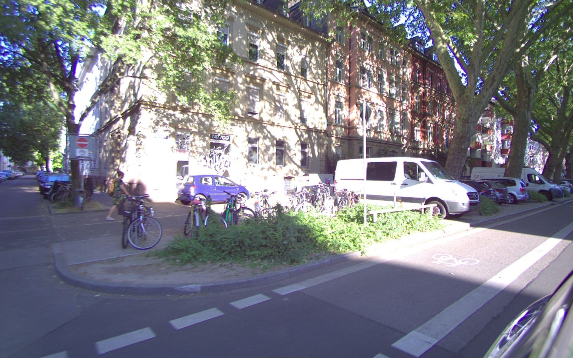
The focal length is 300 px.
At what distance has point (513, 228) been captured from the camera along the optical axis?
896 cm

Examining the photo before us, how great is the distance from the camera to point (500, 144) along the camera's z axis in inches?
2224

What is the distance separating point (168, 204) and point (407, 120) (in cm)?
2811

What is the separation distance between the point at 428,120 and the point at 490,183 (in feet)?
71.6

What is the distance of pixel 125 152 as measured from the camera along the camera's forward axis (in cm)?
1853

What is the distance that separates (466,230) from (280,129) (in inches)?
579

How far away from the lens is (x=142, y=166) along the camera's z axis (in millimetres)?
15456

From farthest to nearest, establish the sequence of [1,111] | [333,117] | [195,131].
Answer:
1. [1,111]
2. [333,117]
3. [195,131]

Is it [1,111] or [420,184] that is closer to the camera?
[420,184]

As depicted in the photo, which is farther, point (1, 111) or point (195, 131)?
point (1, 111)

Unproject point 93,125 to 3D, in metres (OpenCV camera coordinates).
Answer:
(-18.95, -4.84, 29.65)

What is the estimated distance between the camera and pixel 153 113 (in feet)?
52.1

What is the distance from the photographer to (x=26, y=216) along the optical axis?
1117 cm

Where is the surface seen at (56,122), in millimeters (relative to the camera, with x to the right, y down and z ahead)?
(-32845, -7356, 42956)

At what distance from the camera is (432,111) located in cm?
3691

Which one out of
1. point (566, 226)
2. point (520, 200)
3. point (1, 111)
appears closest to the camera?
point (566, 226)

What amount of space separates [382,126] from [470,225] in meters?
20.7

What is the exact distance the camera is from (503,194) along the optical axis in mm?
16898

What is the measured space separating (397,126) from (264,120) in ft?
56.4

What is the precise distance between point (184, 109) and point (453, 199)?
1395 cm

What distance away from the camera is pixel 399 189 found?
38.2 feet

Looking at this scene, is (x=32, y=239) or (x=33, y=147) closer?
(x=32, y=239)

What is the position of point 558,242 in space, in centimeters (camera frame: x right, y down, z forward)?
(659, 153, 707)
